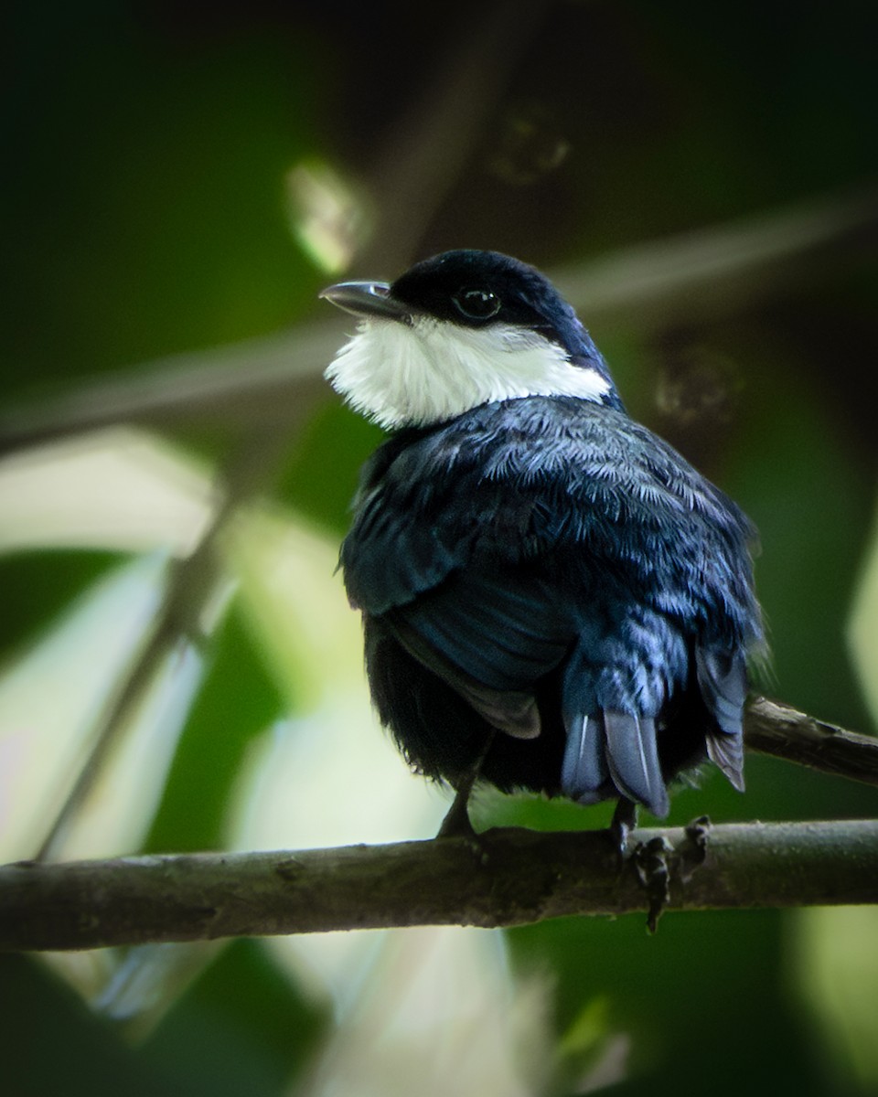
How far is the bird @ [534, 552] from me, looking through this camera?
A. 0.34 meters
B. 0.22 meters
B
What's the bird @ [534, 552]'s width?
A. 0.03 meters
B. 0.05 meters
B
